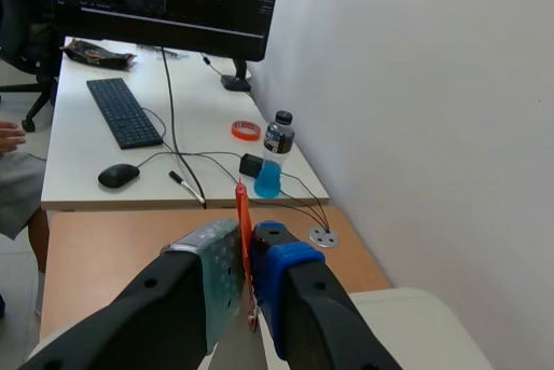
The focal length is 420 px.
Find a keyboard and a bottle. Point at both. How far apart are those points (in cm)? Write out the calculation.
Keyboard: pixel (133, 129), depth ≈ 113.9 cm
Bottle: pixel (278, 140), depth ≈ 97.4 cm
Offset across the image ≈ 40.4 cm
Depth offset = 113.9 - 97.4 = 16.5 cm
Total distance = √(offset across the image² + depth offset²) = √(40.4² + 16.5²) = 43.6 cm
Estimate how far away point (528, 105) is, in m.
0.639
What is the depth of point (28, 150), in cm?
208.9
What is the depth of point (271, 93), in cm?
153.0
